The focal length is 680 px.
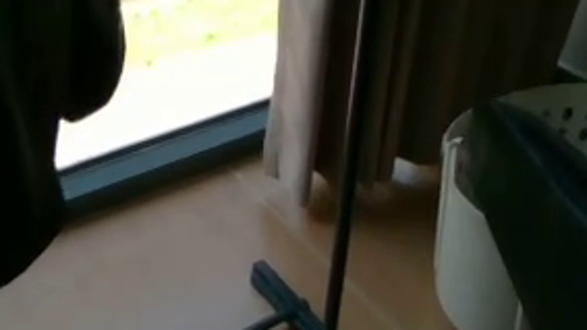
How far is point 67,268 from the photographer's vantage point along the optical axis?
1.253 meters

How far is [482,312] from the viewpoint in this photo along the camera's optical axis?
3.692 feet

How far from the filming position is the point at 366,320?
1220 millimetres

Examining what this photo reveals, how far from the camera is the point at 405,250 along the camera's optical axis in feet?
4.485

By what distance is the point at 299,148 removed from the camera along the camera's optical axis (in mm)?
1419

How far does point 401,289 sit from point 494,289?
0.236m

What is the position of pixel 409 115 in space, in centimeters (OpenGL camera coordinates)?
(21.0, 9.5, -133.0)

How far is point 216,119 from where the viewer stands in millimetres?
1606

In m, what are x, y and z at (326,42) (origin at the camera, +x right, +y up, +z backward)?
(0.056, 0.232, -1.299)

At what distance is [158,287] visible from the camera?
1.235m

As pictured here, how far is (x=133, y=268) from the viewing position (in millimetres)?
1268

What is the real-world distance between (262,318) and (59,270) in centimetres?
39.9

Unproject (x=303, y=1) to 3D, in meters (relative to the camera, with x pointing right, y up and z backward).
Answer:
(0.014, 0.308, -1.282)

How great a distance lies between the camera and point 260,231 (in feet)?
4.515

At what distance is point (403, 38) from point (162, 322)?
0.642 metres
